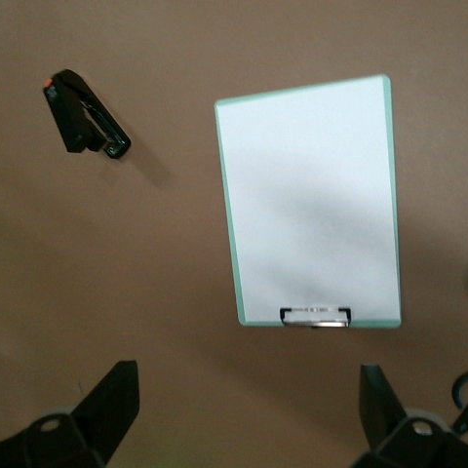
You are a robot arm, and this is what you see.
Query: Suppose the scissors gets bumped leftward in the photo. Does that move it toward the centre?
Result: yes
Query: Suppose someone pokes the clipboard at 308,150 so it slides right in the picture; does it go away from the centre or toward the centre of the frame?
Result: away from the centre
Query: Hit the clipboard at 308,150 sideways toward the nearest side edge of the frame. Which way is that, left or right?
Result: right
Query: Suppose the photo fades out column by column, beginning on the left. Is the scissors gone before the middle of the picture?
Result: no
